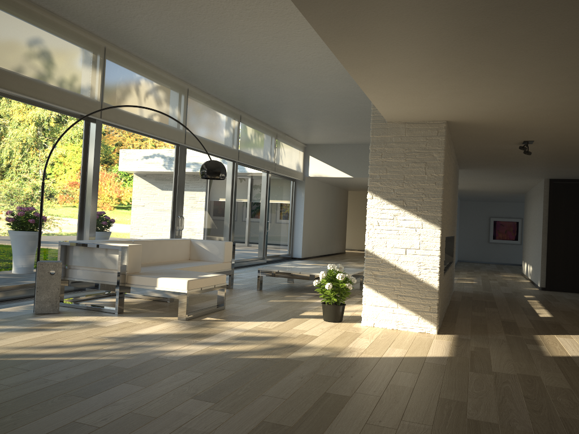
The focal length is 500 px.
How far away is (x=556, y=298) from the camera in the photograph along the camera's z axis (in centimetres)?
775

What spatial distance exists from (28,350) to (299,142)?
998 centimetres

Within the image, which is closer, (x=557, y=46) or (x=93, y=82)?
(x=557, y=46)

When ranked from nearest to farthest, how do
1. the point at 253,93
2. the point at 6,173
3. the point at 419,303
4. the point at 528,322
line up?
the point at 419,303 < the point at 6,173 < the point at 528,322 < the point at 253,93

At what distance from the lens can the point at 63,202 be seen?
5.78m

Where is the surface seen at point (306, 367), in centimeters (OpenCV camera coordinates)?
(11, 103, 329)

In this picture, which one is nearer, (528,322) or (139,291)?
(139,291)

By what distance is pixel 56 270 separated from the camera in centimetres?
459

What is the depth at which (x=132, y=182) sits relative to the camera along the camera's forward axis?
680cm

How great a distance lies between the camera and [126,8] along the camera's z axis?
16.8ft

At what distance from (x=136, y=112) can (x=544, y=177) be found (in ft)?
22.2

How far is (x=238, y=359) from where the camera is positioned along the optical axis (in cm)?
340

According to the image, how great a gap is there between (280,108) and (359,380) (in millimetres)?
6877

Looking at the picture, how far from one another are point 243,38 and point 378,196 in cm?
253

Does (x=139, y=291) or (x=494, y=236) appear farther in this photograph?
(x=494, y=236)

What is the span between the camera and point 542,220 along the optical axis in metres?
8.79

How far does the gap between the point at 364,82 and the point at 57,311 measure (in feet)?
11.1

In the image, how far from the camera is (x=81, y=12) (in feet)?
17.3

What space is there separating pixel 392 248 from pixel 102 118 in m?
3.84

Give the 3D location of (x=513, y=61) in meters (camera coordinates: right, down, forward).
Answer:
(1.31, -0.87, 2.94)

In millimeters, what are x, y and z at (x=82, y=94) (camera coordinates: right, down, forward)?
(-2391, -1338, 5786)

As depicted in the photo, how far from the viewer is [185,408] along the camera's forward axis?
247 cm

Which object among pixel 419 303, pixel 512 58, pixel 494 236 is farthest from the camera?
pixel 494 236
